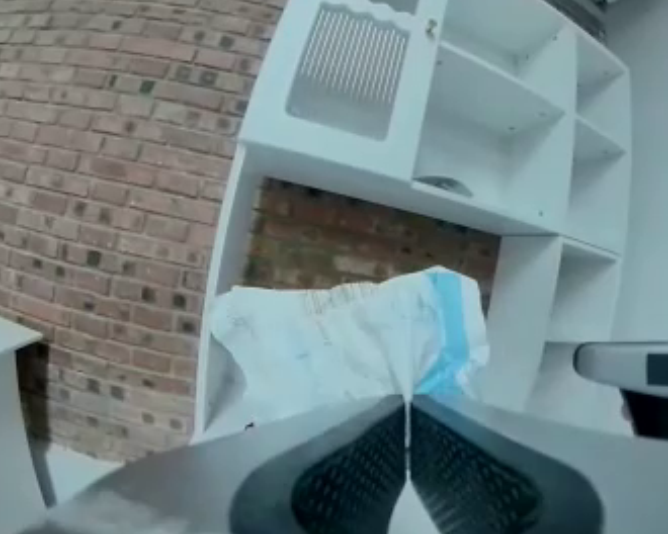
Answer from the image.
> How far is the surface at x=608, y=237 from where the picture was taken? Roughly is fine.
0.65 meters
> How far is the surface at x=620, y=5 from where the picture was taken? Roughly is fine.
0.75 meters
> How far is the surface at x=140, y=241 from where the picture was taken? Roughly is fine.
0.76 meters
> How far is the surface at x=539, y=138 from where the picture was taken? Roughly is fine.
0.65 meters
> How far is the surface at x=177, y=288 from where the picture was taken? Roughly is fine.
0.78 meters
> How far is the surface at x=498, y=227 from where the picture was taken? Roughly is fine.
0.69 meters
